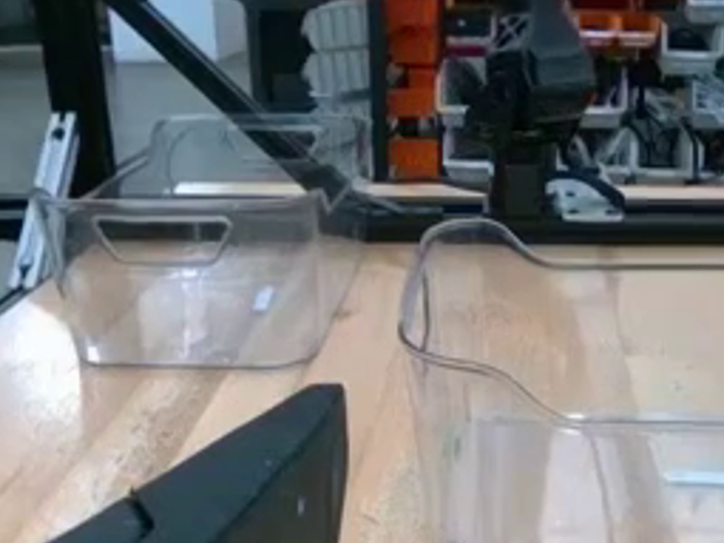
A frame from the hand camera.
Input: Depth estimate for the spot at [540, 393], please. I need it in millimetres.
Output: 511 mm.
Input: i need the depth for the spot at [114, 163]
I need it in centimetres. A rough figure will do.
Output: 79 cm.
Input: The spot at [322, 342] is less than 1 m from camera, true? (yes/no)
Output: Yes.
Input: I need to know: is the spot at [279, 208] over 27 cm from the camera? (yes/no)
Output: Yes.
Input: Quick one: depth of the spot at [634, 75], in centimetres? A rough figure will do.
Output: 233 cm.
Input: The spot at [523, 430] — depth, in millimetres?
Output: 334 mm.
